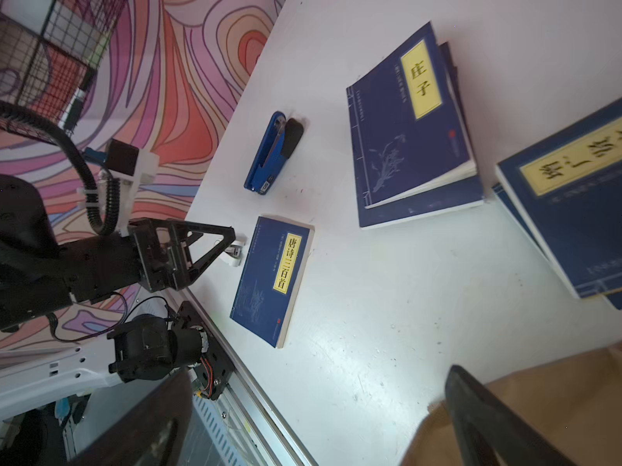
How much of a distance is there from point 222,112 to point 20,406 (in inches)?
24.69

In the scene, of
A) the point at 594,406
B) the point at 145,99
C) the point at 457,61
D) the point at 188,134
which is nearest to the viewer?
the point at 594,406

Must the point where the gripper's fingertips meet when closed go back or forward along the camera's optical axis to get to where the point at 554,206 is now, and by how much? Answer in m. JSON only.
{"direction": "forward", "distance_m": 0.134}

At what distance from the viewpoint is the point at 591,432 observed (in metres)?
0.222

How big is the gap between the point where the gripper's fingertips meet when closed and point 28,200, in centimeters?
25.3

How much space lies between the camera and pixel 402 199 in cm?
33.0

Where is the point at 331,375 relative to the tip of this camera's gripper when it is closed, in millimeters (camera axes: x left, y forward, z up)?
(-26, 274, -138)

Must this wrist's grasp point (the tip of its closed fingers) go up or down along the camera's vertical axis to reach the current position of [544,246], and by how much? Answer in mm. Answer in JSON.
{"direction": "up", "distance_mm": 39}

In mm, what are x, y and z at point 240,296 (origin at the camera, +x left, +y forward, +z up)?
(134, 500, -112)

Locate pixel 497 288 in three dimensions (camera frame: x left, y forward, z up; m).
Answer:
(-0.209, 0.284, -0.058)

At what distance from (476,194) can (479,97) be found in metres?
0.142

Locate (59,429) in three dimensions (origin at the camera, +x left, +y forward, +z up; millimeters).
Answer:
(760, 818, -556)

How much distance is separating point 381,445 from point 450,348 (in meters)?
0.141

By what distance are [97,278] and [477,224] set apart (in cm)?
41.7

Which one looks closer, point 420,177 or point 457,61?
point 420,177

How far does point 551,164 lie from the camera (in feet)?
0.773

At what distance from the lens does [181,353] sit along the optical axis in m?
0.479

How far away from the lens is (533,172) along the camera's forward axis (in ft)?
0.794

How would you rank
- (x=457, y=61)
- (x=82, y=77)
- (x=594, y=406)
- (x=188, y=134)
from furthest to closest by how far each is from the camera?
(x=188, y=134) → (x=82, y=77) → (x=457, y=61) → (x=594, y=406)

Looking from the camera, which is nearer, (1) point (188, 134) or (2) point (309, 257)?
(2) point (309, 257)

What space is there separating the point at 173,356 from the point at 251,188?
1.020 ft

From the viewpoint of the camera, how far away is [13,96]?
43.7 centimetres

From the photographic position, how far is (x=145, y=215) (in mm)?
666

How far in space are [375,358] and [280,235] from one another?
24.6 centimetres

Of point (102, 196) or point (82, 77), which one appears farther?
point (82, 77)

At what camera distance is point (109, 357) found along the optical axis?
400 millimetres

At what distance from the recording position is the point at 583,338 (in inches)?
9.38
